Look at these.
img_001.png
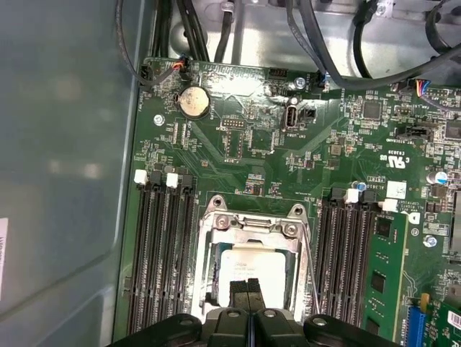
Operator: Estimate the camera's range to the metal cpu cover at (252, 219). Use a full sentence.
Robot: Measured from the camera, the metal cpu cover at (252, 219) is 0.19 metres away.
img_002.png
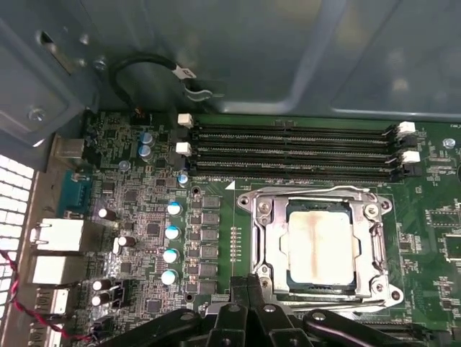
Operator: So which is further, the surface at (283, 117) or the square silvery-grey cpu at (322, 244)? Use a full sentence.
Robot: Between the square silvery-grey cpu at (322, 244) and the surface at (283, 117), the one that lies farther from the camera is the surface at (283, 117).
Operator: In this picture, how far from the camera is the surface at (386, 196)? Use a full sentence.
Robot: From where the picture was taken, the surface at (386, 196) is about 0.19 metres away.
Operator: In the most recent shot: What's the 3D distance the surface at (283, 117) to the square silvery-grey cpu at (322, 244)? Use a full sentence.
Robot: The distance separating the surface at (283, 117) and the square silvery-grey cpu at (322, 244) is roughly 0.09 metres.
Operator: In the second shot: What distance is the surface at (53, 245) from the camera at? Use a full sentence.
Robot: The depth of the surface at (53, 245) is 0.15 metres.
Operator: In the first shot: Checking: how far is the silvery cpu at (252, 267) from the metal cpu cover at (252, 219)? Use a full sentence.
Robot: The straight-line distance between the silvery cpu at (252, 267) and the metal cpu cover at (252, 219) is 0.03 metres.
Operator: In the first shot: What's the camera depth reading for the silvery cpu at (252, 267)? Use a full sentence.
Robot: From where the picture was taken, the silvery cpu at (252, 267) is about 0.19 metres away.
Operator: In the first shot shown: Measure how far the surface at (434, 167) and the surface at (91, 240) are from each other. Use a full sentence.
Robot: Measured in 3D, the distance from the surface at (434, 167) to the surface at (91, 240) is 0.23 metres.
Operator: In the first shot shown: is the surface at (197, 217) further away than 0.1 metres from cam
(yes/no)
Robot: yes
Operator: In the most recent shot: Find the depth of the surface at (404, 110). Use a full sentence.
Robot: Along the camera's viewing axis, the surface at (404, 110) is 0.20 metres out.
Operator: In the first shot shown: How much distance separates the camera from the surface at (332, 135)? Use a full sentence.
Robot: Along the camera's viewing axis, the surface at (332, 135) is 0.20 metres out.
